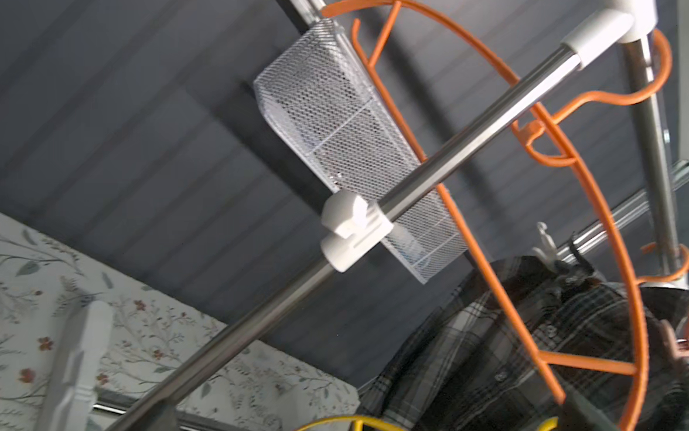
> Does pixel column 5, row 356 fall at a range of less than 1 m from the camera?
Yes
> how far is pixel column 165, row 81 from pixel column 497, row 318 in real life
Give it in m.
About 0.518 m
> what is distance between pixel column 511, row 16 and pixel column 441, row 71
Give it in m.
About 0.120 m
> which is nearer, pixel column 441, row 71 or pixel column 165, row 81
Pixel column 165, row 81
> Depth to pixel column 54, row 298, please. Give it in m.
About 0.510 m
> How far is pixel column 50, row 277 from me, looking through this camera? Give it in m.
About 0.522 m
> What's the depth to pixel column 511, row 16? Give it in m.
About 0.536 m
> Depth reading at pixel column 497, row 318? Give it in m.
About 0.542 m
